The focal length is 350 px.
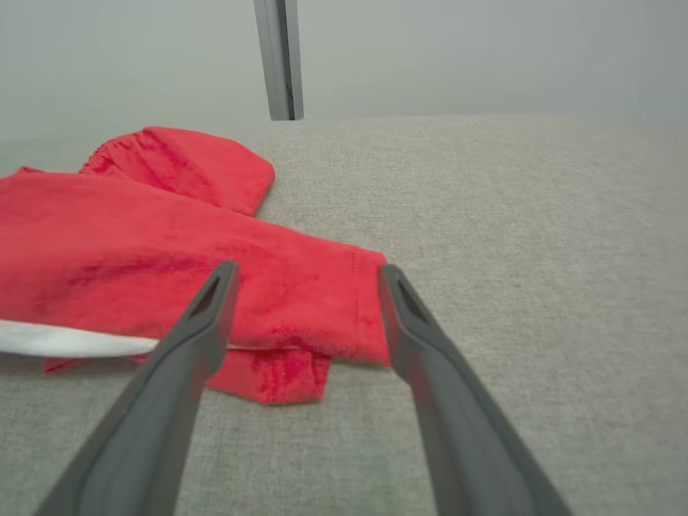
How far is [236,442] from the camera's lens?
129 millimetres

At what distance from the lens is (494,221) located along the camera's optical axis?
0.221 meters

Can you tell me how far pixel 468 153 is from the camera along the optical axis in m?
0.291

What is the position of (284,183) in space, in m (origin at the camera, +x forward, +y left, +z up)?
(0.252, 0.044, 0.055)

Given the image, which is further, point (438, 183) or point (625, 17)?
point (625, 17)

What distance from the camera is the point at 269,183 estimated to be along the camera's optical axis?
0.237 meters

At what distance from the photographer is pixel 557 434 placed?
13.6 cm

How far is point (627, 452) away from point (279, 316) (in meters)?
0.139

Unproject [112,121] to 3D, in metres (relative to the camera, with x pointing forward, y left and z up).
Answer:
(0.635, 0.453, 0.269)

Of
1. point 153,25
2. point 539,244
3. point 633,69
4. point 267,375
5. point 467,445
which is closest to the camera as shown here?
point 467,445

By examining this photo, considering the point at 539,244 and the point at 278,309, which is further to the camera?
the point at 539,244

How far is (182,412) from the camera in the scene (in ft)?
0.207

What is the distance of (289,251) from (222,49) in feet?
1.821

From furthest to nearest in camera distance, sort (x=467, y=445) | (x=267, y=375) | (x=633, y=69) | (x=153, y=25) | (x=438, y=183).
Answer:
1. (x=633, y=69)
2. (x=153, y=25)
3. (x=438, y=183)
4. (x=267, y=375)
5. (x=467, y=445)

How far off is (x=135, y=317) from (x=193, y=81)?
1.972 ft

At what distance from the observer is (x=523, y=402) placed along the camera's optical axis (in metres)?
0.143

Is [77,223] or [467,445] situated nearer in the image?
[467,445]

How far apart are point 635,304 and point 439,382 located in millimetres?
162

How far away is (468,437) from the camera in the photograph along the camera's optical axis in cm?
6.4

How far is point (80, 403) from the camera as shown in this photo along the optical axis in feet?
0.444

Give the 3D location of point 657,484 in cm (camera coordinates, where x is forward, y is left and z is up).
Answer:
(12.5, -11.0, -7.9)

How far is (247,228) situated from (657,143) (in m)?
0.361

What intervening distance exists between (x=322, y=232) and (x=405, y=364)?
135 mm
